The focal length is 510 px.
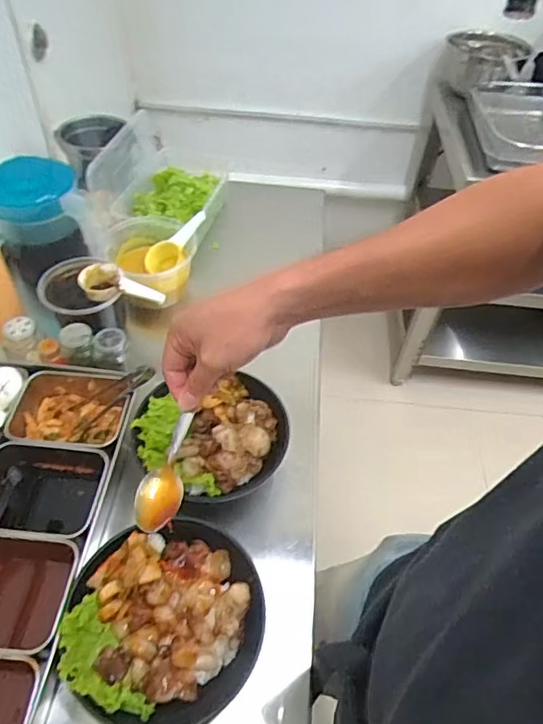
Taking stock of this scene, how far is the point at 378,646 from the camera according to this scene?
31.7cm

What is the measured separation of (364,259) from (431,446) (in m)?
1.511

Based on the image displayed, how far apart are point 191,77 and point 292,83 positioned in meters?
0.299

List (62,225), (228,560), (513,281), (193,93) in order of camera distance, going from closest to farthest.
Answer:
(513,281)
(228,560)
(62,225)
(193,93)

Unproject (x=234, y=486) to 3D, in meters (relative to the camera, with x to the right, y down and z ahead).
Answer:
(-0.042, 0.142, 0.584)

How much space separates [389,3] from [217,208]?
0.745m

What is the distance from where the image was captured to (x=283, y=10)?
1.172 m

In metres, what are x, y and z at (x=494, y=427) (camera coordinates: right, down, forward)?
(0.758, 0.224, 1.744)

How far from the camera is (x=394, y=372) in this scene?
1.660 metres

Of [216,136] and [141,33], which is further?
[216,136]

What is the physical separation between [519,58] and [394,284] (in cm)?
127.6

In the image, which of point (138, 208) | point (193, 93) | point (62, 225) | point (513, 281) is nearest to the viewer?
point (513, 281)

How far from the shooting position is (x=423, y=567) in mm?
315

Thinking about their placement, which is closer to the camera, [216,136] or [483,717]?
[483,717]

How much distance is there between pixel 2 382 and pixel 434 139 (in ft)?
4.828

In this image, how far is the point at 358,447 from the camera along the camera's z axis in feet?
5.778

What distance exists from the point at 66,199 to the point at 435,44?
1.271 m

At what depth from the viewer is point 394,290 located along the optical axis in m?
0.412

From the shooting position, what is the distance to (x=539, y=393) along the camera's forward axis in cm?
168.7

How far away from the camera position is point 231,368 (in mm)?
420

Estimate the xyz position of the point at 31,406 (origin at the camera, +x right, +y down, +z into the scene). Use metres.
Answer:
(-0.312, 0.058, 0.666)

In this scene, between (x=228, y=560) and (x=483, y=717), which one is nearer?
(x=483, y=717)

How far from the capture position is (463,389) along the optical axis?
5.556 feet
